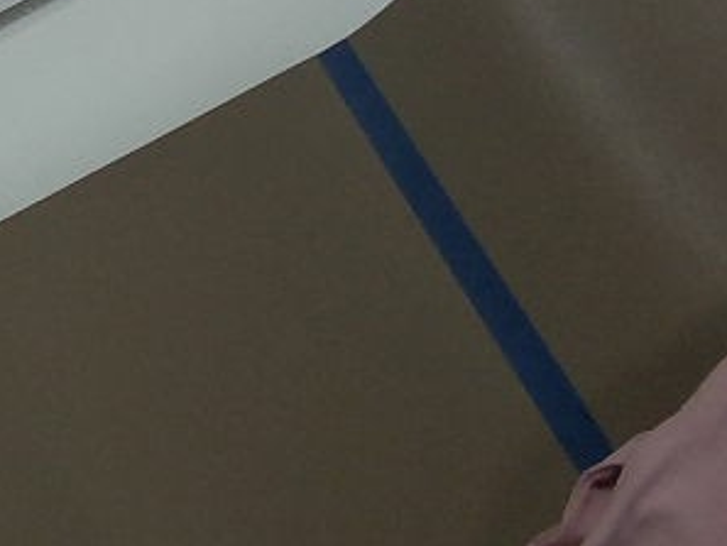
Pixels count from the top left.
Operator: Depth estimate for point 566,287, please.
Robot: About 303 millimetres
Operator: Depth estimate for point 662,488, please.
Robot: About 279 millimetres
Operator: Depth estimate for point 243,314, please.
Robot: About 313 millimetres
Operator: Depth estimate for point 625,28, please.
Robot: About 331 millimetres
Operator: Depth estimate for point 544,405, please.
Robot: About 291 millimetres
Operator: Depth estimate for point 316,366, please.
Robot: About 304 millimetres
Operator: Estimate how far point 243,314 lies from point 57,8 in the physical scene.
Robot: About 250 millimetres
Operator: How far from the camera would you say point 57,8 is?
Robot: About 500 millimetres
